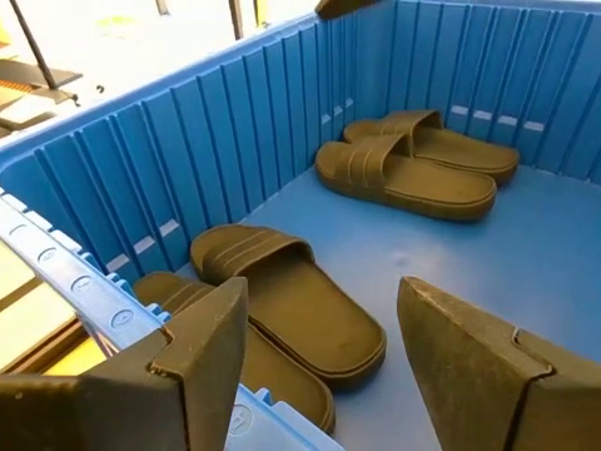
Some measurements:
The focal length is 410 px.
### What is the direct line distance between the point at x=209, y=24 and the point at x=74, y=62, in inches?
It's about 59.3 inches.

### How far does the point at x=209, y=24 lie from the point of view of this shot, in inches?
It's roughly 176.9 inches from the lens.

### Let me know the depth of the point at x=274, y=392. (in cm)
31.4 centimeters, roughly.

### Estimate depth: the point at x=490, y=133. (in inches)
About 22.5 inches from the camera.

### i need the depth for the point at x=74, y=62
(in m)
3.890 meters or so.

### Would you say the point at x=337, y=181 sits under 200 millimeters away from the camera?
no

